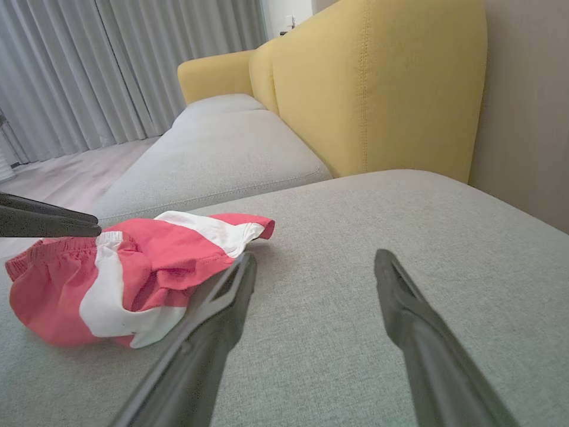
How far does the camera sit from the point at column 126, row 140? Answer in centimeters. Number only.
353.2

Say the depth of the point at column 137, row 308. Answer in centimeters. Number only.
22.0

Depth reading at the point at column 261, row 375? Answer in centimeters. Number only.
19.1

